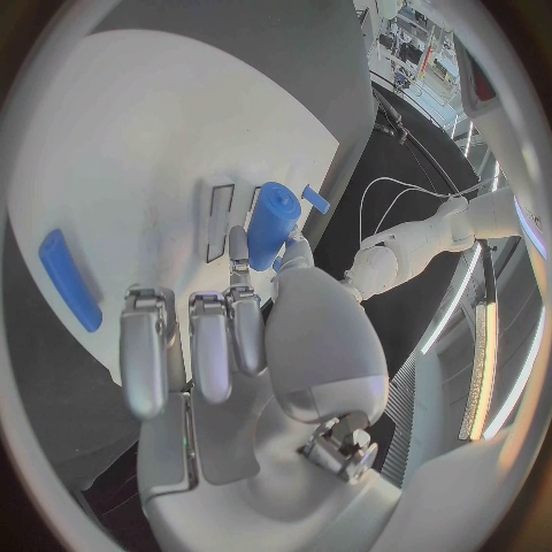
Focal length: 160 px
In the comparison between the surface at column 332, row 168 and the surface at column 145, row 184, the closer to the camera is the surface at column 145, row 184.
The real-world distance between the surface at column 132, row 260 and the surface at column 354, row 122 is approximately 0.43 meters.
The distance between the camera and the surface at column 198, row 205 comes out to 0.10 meters.
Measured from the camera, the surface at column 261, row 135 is 0.11 meters away.
